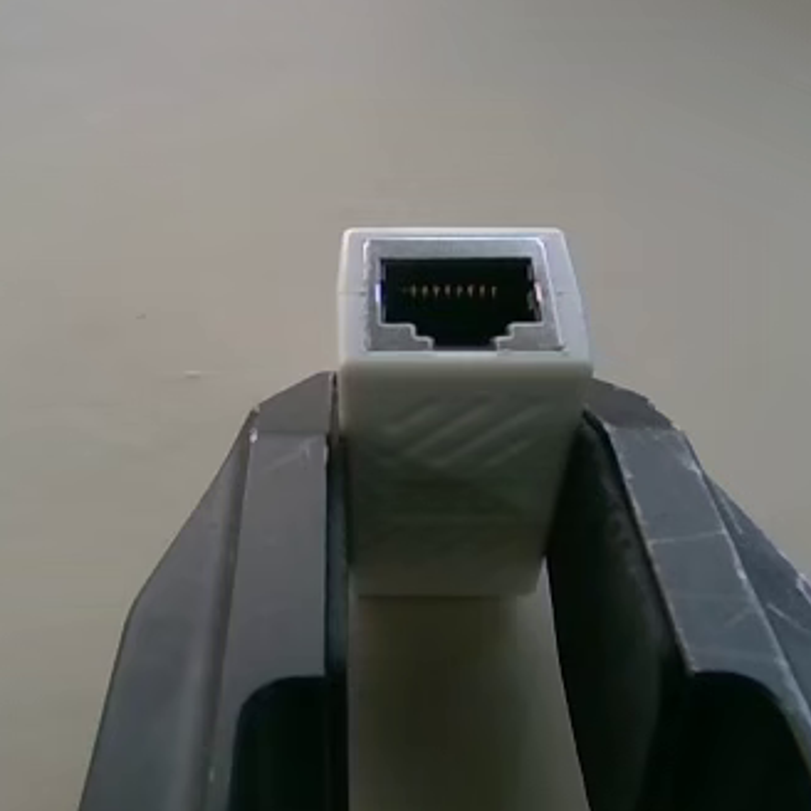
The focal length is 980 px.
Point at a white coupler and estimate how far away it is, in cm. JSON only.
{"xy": [458, 406], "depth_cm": 8.1}
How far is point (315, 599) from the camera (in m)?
0.064
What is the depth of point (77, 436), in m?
0.109
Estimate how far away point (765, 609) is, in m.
0.064
